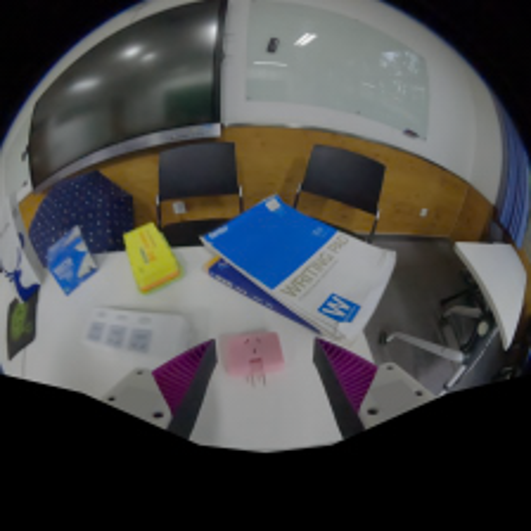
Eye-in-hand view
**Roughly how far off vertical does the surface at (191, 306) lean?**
about 90 degrees

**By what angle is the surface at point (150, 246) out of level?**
about 0 degrees

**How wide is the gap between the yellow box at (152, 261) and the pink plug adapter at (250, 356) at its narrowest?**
about 0.14 metres

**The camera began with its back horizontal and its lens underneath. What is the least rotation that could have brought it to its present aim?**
about 47 degrees

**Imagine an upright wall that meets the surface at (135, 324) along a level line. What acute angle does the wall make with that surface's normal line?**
about 2 degrees

